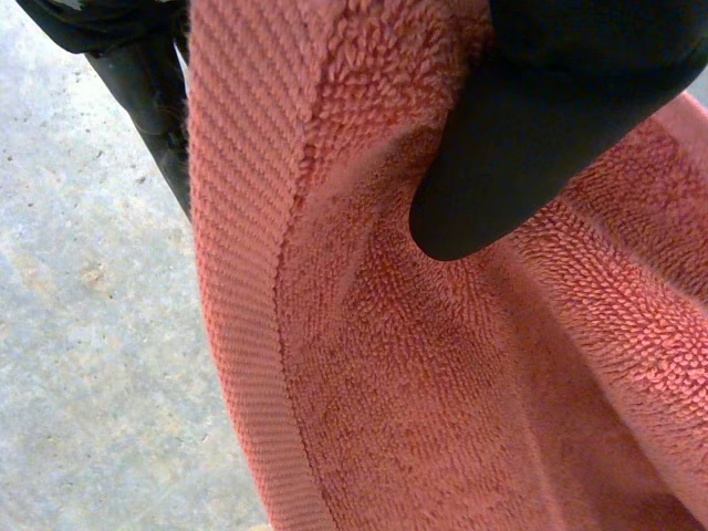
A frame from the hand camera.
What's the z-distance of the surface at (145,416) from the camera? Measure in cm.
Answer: 55.8
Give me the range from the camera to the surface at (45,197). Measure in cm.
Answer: 54.1
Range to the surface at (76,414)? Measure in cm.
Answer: 53.3
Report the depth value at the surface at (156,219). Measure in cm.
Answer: 58.3
